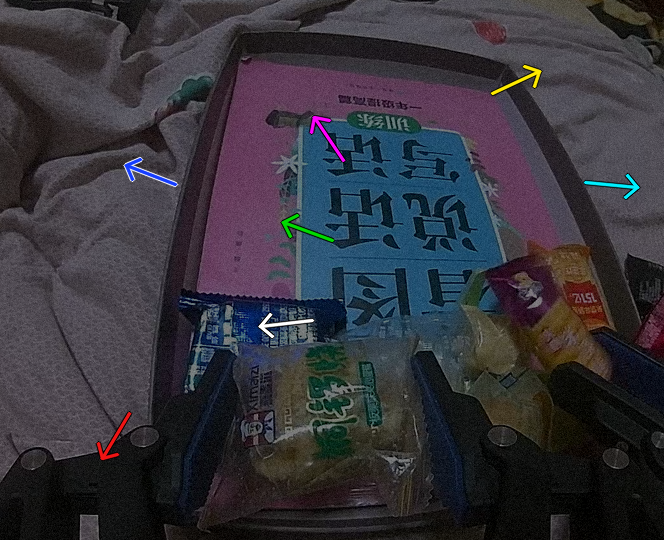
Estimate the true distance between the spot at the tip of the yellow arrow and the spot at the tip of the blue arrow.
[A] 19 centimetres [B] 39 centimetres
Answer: B
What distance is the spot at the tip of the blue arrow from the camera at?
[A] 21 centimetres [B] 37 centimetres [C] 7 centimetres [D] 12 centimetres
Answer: A
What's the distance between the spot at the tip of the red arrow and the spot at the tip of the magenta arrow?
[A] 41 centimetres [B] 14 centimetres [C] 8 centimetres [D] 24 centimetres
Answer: D
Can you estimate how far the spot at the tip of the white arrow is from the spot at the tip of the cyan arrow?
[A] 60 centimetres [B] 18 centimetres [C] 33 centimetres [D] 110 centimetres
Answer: C
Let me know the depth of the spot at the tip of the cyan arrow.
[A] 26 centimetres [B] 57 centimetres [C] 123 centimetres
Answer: A
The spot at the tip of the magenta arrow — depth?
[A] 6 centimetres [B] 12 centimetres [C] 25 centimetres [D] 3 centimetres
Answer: C
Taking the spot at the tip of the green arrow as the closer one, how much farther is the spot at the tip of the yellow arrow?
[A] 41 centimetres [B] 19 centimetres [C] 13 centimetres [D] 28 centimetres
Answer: C
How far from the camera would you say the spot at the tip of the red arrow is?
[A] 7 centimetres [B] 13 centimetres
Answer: A
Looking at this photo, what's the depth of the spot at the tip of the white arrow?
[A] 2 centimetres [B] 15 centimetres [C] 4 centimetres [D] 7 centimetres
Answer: B
